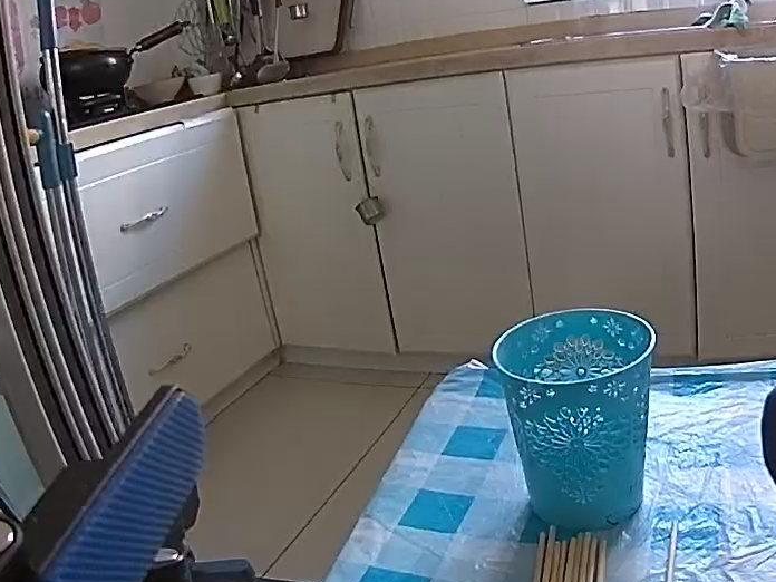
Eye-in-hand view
(1) I need the width of the turquoise perforated cup. Report lengths in mm. Roughly is fine.
Solution: 107 millimeters
(2) what depth is the chopstick near (671, 523) at
Report lengths in mm. Roughly is fine.
Solution: 514 millimeters
